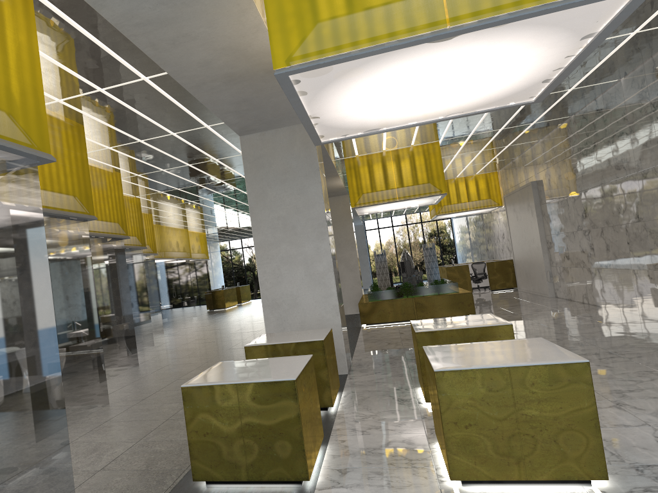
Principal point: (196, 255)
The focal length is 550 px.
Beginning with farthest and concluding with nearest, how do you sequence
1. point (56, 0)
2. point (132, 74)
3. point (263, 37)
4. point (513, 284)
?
point (513, 284)
point (132, 74)
point (263, 37)
point (56, 0)

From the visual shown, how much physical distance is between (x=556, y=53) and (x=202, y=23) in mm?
3820

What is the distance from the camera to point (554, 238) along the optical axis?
20162 millimetres

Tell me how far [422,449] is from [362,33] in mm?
4678

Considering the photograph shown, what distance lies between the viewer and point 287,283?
11.8 m

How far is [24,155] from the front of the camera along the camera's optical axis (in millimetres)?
5908

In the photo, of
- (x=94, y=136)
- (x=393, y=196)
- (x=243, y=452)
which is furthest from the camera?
(x=393, y=196)

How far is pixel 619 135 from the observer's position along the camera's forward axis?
13.9 meters

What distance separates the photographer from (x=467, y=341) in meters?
7.88

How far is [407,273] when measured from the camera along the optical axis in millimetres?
21982

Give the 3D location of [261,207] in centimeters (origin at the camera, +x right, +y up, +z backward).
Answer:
(143, 105, -1198)

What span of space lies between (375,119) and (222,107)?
131 inches

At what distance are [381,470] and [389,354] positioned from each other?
7.57m

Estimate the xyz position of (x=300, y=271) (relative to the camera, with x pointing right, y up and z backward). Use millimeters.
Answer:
(2231, -350, -11698)

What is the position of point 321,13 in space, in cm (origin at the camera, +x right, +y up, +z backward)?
(117, 222, -505)

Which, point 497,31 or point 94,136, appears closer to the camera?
point 497,31

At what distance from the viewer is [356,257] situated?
80.6ft

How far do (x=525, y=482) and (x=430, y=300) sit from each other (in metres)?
14.2

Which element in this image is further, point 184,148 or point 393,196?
point 393,196

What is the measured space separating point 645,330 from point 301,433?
10823 millimetres

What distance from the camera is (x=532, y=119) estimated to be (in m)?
16.5

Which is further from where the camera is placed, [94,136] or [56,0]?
[94,136]

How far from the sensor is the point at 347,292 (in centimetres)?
2468
